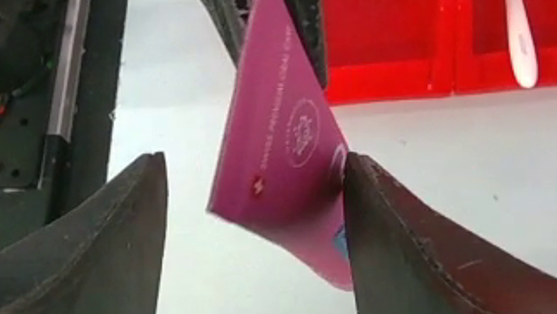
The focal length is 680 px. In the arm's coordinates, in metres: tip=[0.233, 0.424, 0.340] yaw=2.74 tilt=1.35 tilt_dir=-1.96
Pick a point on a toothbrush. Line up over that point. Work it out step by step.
Toothbrush: at (521, 47)
Spot straight below the gripper: (254, 167)
Error right in the picture ≈ 0.151 m
Error up in the picture ≈ 0.171 m
Picture right, in the arm's axes = (cos(yaw), sin(yaw)) = (cos(2.74), sin(2.74)) = (-0.920, 0.391)
Picture up, in the arm's axes = (-sin(yaw), cos(yaw)) = (-0.391, -0.920)
Move = error right × picture right + error up × picture up = 0.151 × (-0.920, 0.391) + 0.171 × (-0.391, -0.920) = (-0.206, -0.098) m
Goal = tip + move = (0.233, 0.424) + (-0.206, -0.098) = (0.027, 0.326) m
Length of the move = √((-0.206)² + (-0.098)²) = 0.228 m
Lined up to begin with (within 0.02 m)? 0.228 ≥ 0.02, so no
